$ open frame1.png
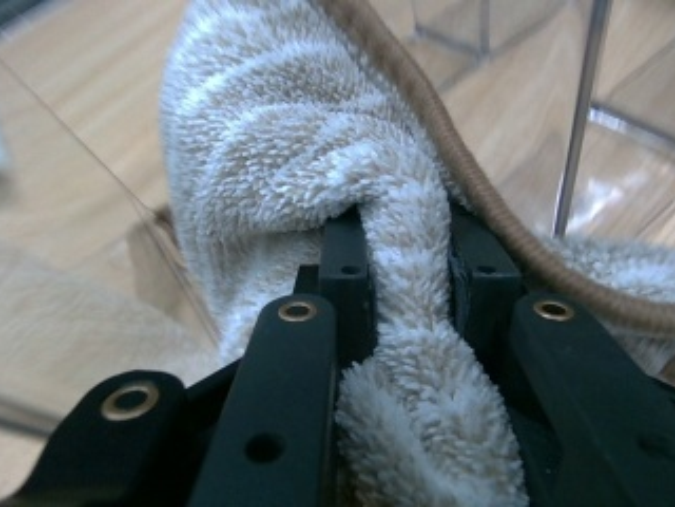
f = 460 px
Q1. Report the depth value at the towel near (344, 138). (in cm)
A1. 10.3 centimeters

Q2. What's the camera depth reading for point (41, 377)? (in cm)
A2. 17.7 centimeters

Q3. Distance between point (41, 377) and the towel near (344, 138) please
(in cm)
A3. 15.2 centimeters

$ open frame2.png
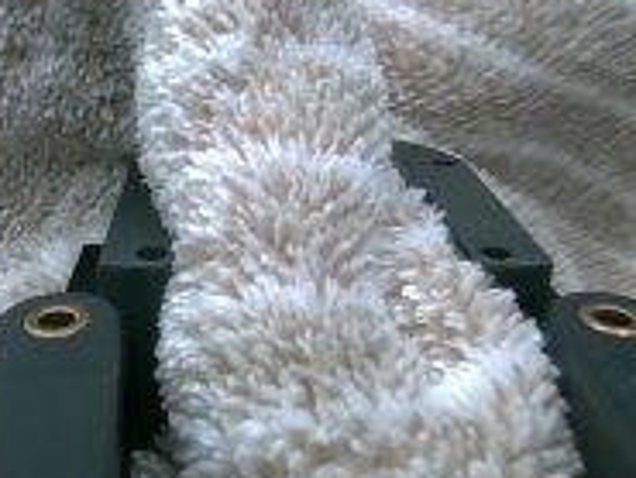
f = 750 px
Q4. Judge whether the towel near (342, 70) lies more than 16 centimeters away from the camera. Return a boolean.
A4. False

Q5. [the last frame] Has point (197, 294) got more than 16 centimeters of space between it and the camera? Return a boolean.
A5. False

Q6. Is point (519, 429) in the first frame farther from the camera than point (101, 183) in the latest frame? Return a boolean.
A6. False

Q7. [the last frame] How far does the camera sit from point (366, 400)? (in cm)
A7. 6.5 centimeters

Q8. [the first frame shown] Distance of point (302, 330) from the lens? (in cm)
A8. 7.2 centimeters

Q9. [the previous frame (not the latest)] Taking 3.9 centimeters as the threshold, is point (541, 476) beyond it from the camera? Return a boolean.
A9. True

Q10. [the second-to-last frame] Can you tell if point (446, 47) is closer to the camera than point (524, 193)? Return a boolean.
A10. False

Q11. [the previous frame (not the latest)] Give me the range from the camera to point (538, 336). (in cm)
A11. 6.8 centimeters

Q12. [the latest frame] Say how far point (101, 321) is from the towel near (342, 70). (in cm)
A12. 3.6 centimeters

